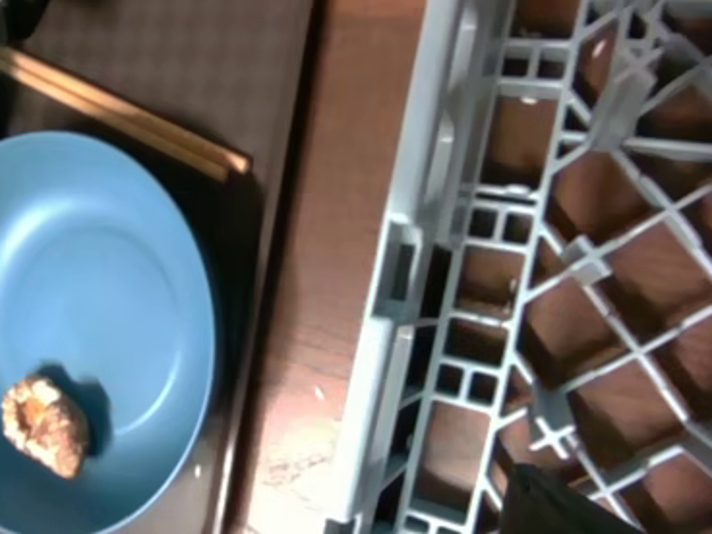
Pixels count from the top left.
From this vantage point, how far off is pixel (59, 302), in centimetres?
The camera is 33.4 centimetres from pixel (59, 302).
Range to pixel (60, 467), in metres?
0.303 metres, roughly.
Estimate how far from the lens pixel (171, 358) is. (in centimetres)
It's roughly 31.5 centimetres from the lens.
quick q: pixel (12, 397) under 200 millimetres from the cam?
No.
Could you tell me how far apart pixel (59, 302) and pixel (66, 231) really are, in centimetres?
About 4.1 centimetres apart.
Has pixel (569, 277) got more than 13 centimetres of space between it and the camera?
Yes.
